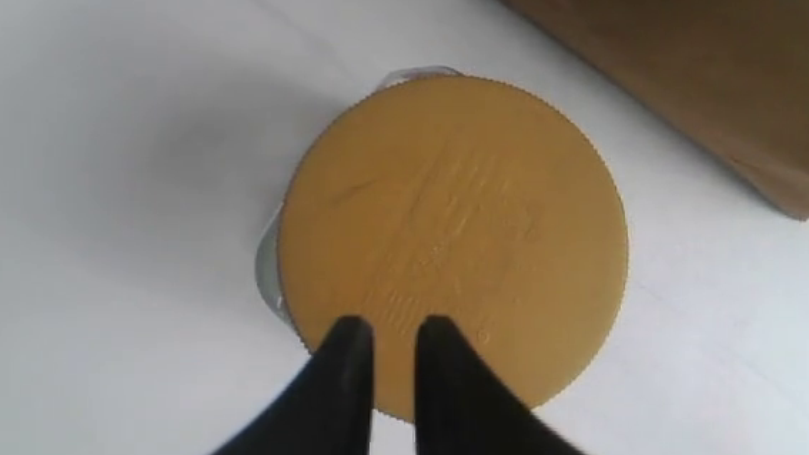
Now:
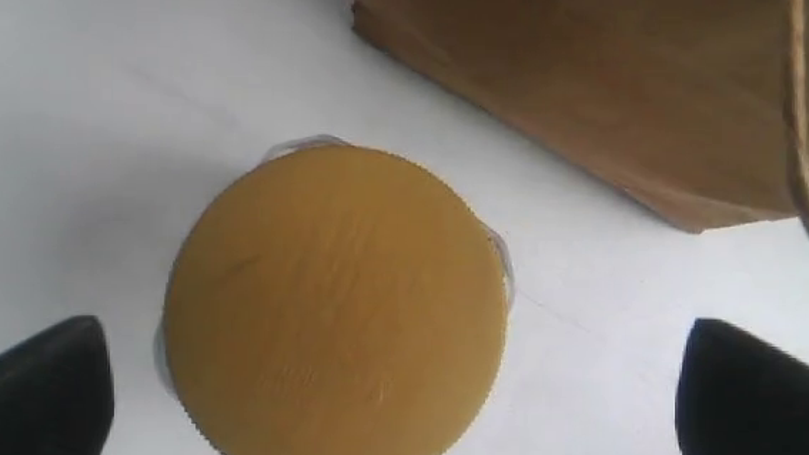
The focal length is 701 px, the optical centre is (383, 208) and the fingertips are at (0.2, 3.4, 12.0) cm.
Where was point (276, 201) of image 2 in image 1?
[397, 127]
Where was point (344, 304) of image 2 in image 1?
[459, 238]
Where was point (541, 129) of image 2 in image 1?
[655, 88]
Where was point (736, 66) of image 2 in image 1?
out of view
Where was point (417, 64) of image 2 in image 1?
[527, 10]
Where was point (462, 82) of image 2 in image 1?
[576, 31]
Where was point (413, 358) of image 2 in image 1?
[523, 302]
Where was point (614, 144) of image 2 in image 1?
[735, 113]
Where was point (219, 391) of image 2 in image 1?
[326, 310]
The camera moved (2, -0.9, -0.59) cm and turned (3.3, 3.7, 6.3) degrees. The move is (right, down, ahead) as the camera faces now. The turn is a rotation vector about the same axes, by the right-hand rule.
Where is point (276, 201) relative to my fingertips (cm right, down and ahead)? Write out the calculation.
In image 1: (397, 127)
Lens distortion: small
Without the rotation = (397, 127) rotated by (-3.3, -3.7, -6.3) degrees = (345, 169)
Parallax in x = 345 - 276 = 69 px
Pixels from centre = 345 - 383 = -38 px
Depth = (focal length * move right - pixels from centre * move ahead) / parallax = (701 * 2 - (-38) * (-0.59)) / 69 = (1402 - 22.42) / 69 = 1379.58 / 69 = 20.0 cm
Right of the camera = (x - centre x) * depth / focal length = (276 - 383) * 20.0 / 701 = -3.1 cm
Down from the camera = (y - centre y) * depth / focal length = (201 - 208) * 20.0 / 701 = -0.2 cm
Offset = (right, down, depth) - fingertips = (-3.1, -0.2, 20.0) - (0.2, 3.4, 12.0) = (-3.3, -3.6, 8.0) cm
Between the fingers? no
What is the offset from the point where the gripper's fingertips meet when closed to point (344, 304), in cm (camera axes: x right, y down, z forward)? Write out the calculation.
In image 1: (459, 238)
Lens distortion: small
Without the rotation = (459, 238) rotated by (-3.3, -3.7, -6.3) degrees = (419, 272)
Parallax in x = 419 - 344 = 75 px
Pixels from centre = 419 - 383 = 36 px
Depth = (focal length * move right - pixels from centre * move ahead) / parallax = (701 * 2 - 36 * (-0.59)) / 75 = (1402 - (-21.24)) / 75 = 1423.24 / 75 = 19.0 cm
Right of the camera = (x - centre x) * depth / focal length = (344 - 383) * 19.0 / 701 = -1.1 cm
Down from the camera = (y - centre y) * depth / focal length = (304 - 208) * 19.0 / 701 = 2.6 cm
Offset = (right, down, depth) - fingertips = (-1.1, 2.6, 19.0) - (0.2, 3.4, 12.0) = (-1.3, -0.8, 7.0) cm
Between the fingers? no
